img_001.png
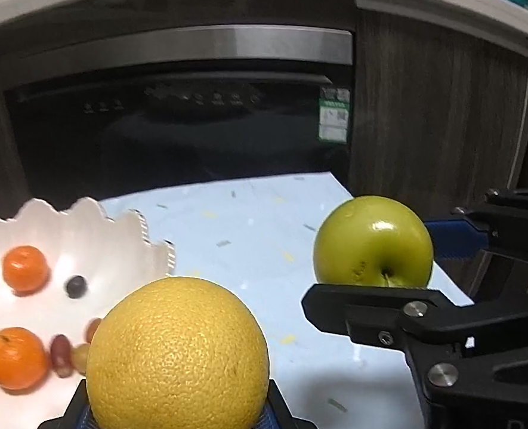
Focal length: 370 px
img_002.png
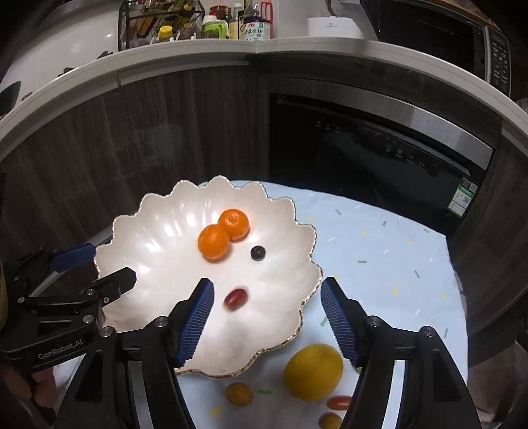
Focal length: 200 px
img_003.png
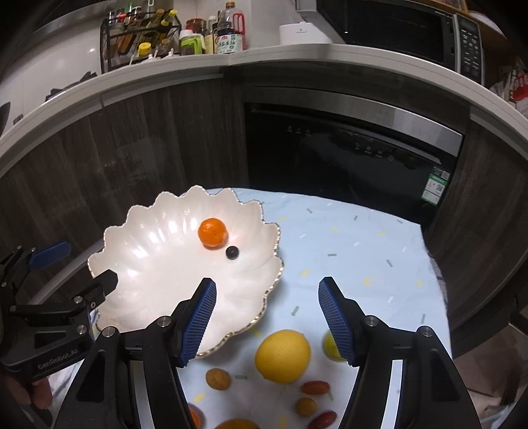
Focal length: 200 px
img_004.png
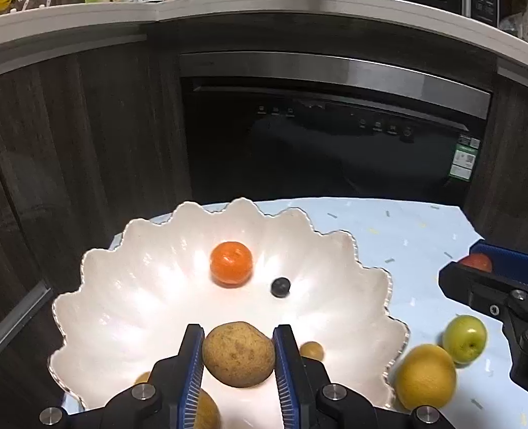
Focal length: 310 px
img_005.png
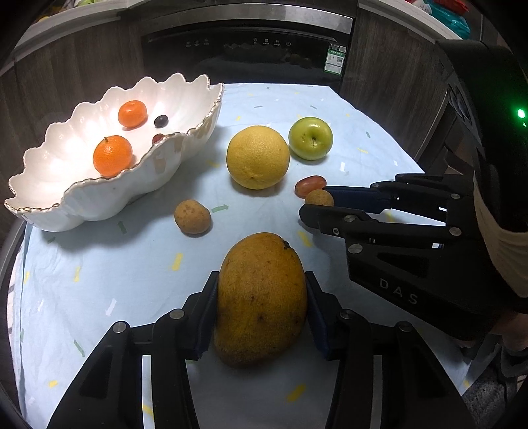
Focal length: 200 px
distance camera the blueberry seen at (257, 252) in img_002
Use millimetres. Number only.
272
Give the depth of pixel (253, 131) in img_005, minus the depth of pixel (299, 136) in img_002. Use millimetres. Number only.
-369
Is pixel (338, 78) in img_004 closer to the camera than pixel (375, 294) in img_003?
No.
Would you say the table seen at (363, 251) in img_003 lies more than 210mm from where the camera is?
Yes.
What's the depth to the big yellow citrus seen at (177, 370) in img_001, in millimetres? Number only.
79
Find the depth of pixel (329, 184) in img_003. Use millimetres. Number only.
517
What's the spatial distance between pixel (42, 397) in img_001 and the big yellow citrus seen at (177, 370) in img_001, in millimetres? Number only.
190
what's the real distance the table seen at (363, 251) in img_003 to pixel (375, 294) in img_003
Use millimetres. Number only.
84
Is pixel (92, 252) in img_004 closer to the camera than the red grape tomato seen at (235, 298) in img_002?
No.
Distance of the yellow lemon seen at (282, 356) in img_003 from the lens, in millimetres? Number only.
162
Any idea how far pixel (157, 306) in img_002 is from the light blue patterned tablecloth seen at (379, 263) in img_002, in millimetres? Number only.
319
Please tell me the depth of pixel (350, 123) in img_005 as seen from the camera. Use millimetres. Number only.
278
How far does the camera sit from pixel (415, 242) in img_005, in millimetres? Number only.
75
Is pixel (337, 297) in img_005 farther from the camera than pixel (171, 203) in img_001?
No.
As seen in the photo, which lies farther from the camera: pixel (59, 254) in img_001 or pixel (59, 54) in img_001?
pixel (59, 54) in img_001
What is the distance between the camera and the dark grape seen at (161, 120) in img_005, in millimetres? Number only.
225
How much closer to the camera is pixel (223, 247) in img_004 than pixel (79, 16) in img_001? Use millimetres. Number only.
155
